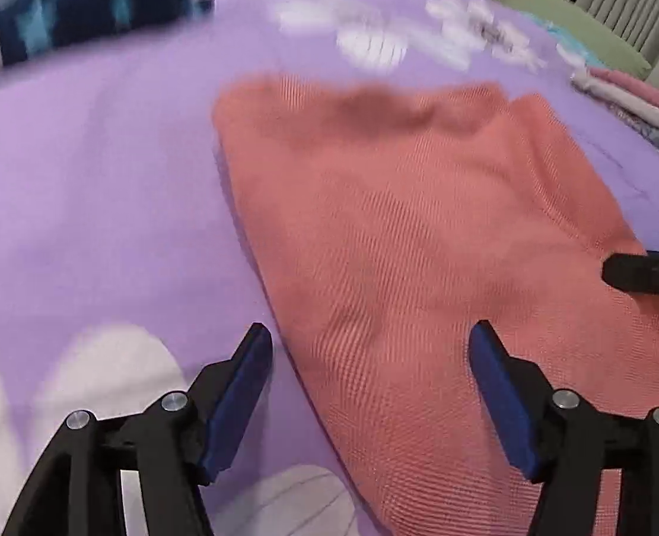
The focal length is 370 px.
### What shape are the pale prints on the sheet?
Flowers with rounded petals

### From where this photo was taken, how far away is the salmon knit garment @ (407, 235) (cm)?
14.1

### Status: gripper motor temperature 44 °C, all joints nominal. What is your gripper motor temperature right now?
44 °C

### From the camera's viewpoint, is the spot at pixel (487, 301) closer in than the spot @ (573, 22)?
Yep.

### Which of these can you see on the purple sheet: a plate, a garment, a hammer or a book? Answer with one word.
Garment

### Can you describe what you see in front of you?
A salmon-coloured ribbed piece of fabric lies on a purple sheet printed with pale flowers. Black gripper fingers with blue pads reach in from the bottom, and another black piece touches the fabric at the right. Some folded cloths and something green are in the top right corner.

